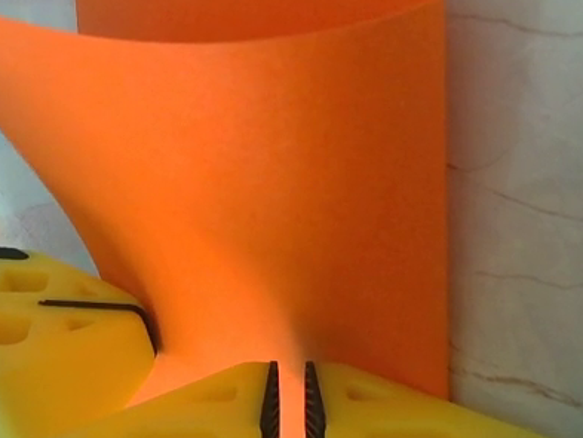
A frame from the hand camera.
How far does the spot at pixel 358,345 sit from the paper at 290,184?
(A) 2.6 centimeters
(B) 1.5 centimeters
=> (A) 2.6 centimeters
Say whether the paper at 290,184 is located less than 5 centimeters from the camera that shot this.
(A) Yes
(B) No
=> (B) No
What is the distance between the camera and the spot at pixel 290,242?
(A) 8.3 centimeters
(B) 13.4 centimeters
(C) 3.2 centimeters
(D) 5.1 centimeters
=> (A) 8.3 centimeters
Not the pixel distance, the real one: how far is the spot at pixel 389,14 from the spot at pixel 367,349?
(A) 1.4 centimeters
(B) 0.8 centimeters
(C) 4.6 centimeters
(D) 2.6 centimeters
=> (C) 4.6 centimeters
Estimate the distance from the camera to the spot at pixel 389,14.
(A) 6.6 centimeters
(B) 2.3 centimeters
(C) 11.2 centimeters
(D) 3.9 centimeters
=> (A) 6.6 centimeters
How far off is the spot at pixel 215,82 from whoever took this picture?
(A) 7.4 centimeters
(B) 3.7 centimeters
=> (A) 7.4 centimeters
